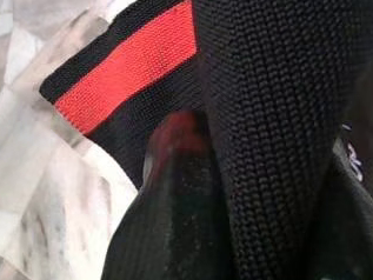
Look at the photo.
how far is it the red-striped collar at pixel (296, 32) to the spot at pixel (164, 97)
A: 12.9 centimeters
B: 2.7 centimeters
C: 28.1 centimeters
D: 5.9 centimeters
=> D
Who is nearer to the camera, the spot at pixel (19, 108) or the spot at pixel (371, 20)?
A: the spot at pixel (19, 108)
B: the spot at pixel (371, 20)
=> B
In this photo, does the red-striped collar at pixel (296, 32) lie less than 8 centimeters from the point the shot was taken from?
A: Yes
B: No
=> A
